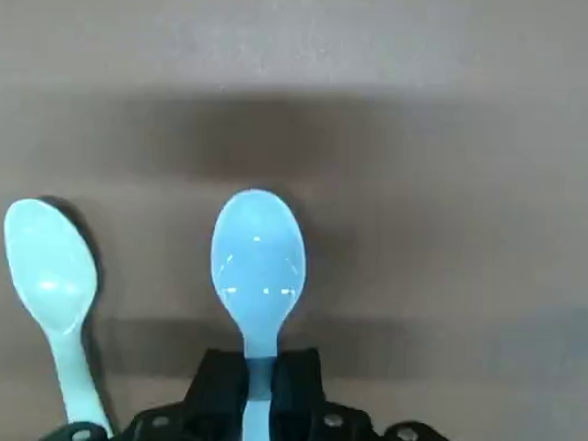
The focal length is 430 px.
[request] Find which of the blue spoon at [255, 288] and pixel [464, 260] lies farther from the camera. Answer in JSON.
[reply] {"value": "pixel [464, 260]"}
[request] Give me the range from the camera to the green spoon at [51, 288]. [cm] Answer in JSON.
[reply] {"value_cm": 16.4}
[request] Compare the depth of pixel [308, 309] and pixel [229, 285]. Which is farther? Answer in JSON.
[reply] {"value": "pixel [308, 309]"}
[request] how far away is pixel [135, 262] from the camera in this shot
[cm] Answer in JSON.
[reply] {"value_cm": 16.9}
